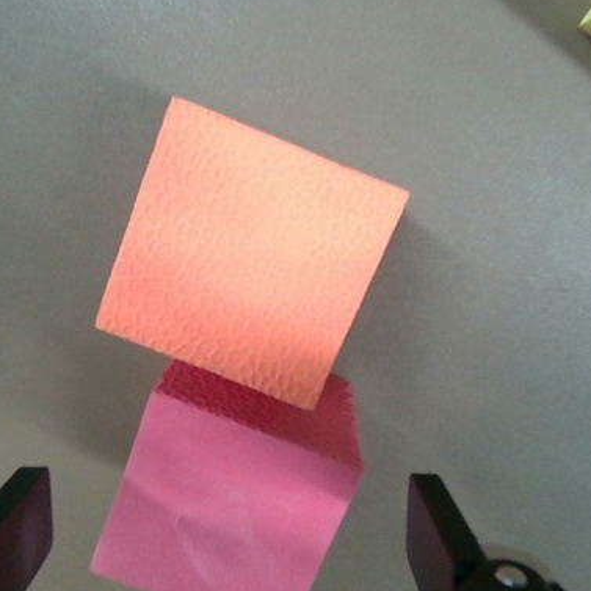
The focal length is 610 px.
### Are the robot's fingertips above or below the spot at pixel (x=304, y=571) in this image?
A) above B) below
A)

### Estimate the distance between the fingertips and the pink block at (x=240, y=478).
9 mm

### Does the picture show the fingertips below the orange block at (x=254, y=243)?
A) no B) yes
B)

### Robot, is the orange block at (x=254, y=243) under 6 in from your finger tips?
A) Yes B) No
A)

